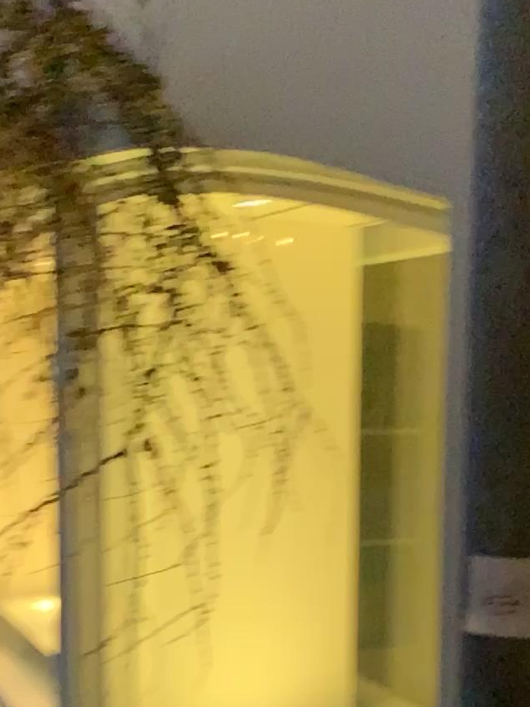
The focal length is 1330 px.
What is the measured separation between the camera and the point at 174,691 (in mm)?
2715

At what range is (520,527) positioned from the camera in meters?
0.84

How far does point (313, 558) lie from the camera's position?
8.98ft

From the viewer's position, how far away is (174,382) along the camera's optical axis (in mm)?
2048

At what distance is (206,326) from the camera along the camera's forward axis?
6.63ft

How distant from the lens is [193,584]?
2676 mm

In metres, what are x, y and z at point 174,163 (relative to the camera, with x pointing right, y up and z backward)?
(-0.12, 0.26, -1.84)

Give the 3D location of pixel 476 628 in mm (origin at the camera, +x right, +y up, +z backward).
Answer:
(136, -176, -850)

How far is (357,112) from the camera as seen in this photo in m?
1.34

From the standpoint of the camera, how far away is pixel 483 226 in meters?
0.86

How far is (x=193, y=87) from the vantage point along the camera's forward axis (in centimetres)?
191
